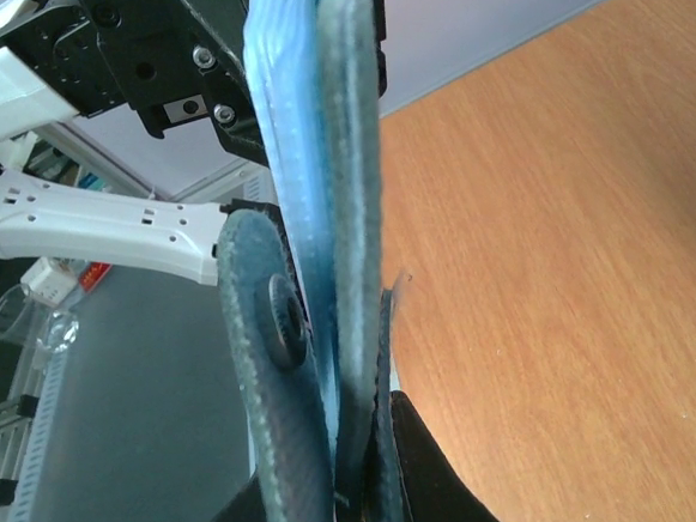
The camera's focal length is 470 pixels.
the spot at 53,31 range from camera - 22.8 centimetres
Euclidean distance the spot at 546,289 to the spot at 53,31 - 40.1 centimetres
the spot at 546,289 z-depth - 42.0 centimetres
real distance the spot at 143,368 to the spot at 568,425 - 51.1 centimetres
more distant: the spot at 143,368 or the spot at 568,425 - the spot at 143,368
foreground pick, the spot at 681,176 vs the spot at 441,14 - the spot at 681,176
the spot at 532,463 depth from viewpoint - 36.0 centimetres
